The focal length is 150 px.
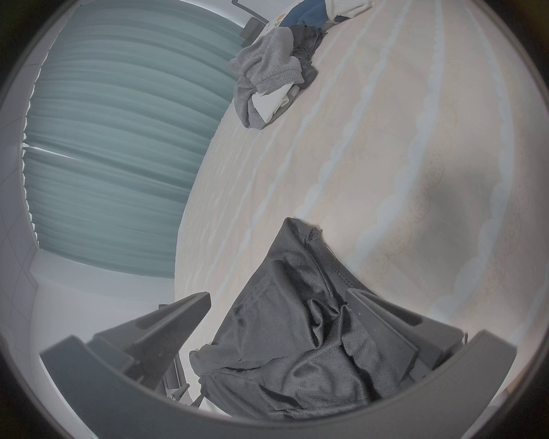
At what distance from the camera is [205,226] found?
1.567 feet

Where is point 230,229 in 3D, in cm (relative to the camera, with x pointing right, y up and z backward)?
(-9.4, -2.0, -30.9)

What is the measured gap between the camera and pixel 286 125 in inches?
9.13

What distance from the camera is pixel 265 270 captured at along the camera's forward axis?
0.18 metres

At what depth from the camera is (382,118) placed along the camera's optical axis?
0.11 m

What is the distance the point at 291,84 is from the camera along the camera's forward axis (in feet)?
0.65

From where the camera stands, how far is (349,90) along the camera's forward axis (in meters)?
0.14

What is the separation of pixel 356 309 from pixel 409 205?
83 millimetres

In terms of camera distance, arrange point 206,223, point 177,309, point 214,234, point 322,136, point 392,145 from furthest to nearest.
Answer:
point 206,223 → point 214,234 → point 322,136 → point 392,145 → point 177,309

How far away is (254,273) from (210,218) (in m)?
0.32

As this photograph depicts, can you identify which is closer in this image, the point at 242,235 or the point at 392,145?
the point at 392,145

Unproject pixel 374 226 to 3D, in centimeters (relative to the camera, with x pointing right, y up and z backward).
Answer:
(8.1, -0.5, -10.5)

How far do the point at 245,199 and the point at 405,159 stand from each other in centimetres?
24.9

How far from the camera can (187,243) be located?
72.3 centimetres

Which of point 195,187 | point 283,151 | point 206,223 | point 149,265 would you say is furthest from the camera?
point 149,265

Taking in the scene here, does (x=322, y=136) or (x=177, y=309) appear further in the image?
(x=322, y=136)

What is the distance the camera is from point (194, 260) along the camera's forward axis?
526 millimetres

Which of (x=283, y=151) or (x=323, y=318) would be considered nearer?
(x=323, y=318)

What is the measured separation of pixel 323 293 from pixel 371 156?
0.430ft

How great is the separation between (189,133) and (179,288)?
4.256ft

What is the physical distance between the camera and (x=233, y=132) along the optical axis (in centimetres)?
50.5

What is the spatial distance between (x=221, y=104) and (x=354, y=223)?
1552 millimetres

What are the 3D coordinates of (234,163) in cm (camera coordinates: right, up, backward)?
(-10.9, 15.6, -38.7)
